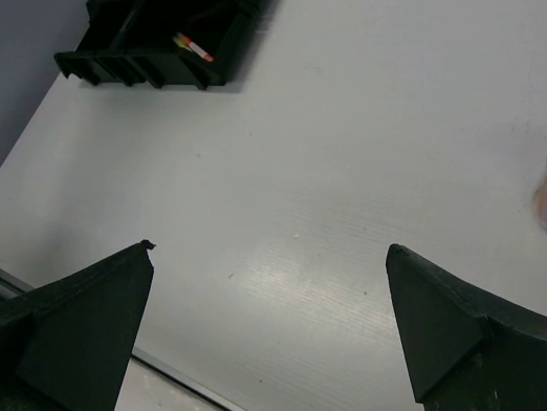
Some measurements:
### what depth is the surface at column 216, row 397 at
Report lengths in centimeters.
39.4 centimeters

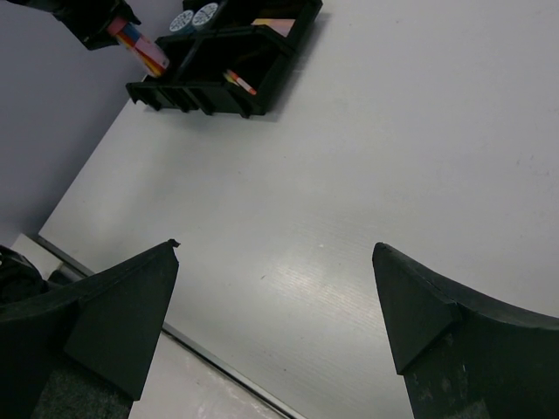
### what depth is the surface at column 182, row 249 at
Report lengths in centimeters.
51.2 centimeters

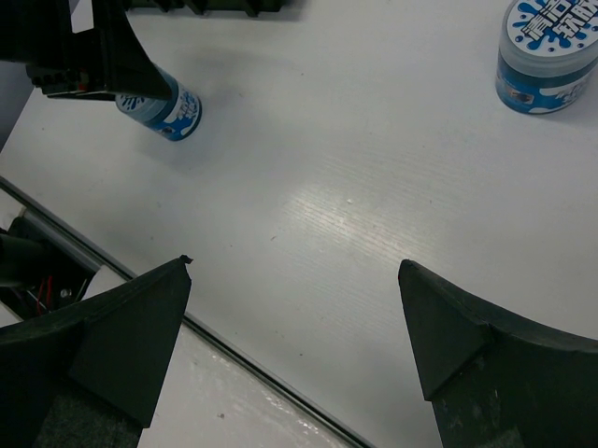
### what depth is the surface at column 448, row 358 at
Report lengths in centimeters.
9.7 centimeters

